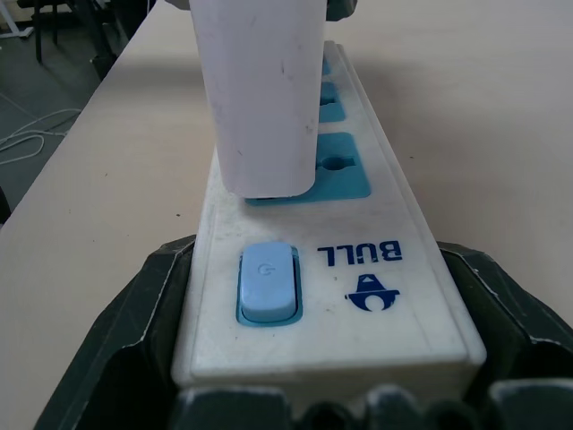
**Question:** Could you figure out which of the surface at [306, 197] and the surface at [295, 391] is farther away?
**Answer:** surface at [306, 197]

**Question:** Give the depth of the power strip at [376, 260] relative to the camera. [inches] Leave out the unit.
**Answer:** 2.8

**Question:** Is the distance from the camera to the surface at [80, 145] greater than the distance to the surface at [349, 365]?
**Answer:** Yes

